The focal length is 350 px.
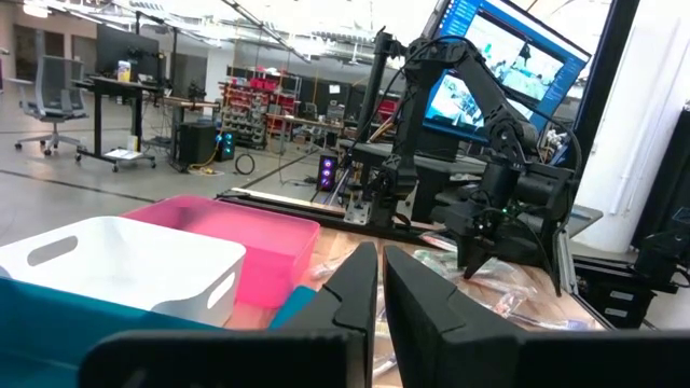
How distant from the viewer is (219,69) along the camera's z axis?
14.237 feet

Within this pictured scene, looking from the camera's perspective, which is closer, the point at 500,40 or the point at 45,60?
the point at 500,40

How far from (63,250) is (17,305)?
0.346 feet

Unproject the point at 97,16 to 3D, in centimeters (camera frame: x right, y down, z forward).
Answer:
(-280.4, -202.0, 386.4)

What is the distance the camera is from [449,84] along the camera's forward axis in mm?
741

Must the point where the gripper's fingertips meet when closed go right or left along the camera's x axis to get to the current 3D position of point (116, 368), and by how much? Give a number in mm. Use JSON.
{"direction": "left", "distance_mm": 34}

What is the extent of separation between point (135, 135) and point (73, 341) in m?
3.60

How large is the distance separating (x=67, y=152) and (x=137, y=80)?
0.92m

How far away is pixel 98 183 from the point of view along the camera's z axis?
100.94 inches

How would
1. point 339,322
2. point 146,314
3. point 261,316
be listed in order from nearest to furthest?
point 339,322 < point 146,314 < point 261,316

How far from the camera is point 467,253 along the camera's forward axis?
51.2 centimetres

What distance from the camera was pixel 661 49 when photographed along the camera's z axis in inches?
104.03

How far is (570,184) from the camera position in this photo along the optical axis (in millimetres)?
506

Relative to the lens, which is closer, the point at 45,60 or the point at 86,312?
the point at 86,312

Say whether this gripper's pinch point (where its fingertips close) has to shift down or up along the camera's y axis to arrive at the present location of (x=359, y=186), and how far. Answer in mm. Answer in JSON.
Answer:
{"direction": "up", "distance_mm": 39}

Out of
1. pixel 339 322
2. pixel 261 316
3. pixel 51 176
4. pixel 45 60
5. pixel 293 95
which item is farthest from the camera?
pixel 293 95

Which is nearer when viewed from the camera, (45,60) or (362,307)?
(362,307)

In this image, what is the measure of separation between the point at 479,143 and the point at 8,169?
3.27m

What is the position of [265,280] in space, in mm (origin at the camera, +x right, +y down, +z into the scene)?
(-94, 96, 399)

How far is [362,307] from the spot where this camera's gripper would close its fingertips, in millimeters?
44

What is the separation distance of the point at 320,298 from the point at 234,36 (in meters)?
4.78

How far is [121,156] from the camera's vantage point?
3.07 m

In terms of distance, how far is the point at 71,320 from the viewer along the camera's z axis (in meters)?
0.28

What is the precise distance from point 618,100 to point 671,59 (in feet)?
1.32

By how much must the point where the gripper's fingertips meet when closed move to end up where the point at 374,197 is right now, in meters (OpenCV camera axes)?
(0.039, -0.018, 0.535)

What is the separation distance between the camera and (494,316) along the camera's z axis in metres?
0.06

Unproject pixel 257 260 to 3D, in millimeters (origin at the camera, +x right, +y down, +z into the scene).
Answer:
(-103, 71, 394)
